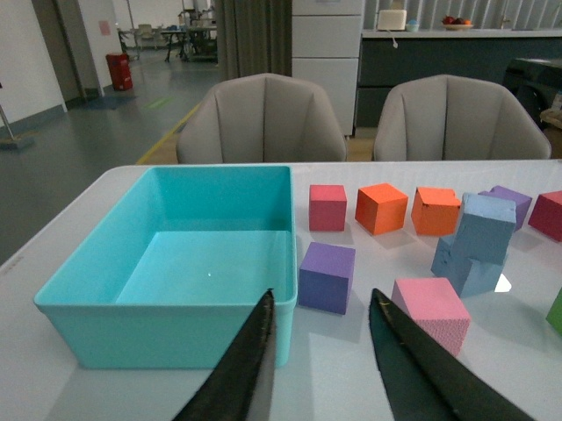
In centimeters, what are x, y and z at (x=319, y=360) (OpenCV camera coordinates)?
(4.1, 15.7, 37.7)

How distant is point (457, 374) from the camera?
67 millimetres

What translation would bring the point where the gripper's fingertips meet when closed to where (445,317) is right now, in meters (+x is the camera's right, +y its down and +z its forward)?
(0.154, 0.079, 0.242)

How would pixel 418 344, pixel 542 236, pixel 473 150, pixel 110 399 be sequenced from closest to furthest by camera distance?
pixel 418 344
pixel 110 399
pixel 542 236
pixel 473 150

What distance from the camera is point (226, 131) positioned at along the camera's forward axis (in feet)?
3.473

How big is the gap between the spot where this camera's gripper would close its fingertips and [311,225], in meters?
0.496

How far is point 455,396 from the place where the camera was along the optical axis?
0.062 m

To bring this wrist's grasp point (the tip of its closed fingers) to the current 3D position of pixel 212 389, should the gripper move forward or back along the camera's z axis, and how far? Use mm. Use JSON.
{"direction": "back", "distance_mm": 37}

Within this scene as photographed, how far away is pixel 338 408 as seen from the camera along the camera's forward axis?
329mm

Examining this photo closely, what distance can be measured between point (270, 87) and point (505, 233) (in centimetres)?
82.6

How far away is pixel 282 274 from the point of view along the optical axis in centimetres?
50.7

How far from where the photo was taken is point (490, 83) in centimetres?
103.5

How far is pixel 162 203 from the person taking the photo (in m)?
0.617

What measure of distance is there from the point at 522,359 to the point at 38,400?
50.7cm

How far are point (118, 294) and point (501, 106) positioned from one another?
3.631ft

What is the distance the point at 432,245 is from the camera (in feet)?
1.839

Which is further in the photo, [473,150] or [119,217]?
[473,150]

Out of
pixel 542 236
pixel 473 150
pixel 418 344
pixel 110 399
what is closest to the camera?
pixel 418 344

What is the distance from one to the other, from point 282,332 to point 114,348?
0.551 ft

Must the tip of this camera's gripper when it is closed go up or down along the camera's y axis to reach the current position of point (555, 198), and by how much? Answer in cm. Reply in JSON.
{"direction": "up", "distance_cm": 4.9}

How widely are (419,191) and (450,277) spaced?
173 mm

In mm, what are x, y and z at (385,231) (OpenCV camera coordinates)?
(174, 27, 586)

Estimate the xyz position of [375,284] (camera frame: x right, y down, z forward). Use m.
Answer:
(0.130, 0.095, 0.482)

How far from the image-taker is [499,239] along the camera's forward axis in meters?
0.401

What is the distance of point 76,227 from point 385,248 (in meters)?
0.540

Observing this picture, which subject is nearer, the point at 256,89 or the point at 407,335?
the point at 407,335

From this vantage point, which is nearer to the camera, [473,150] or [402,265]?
[402,265]
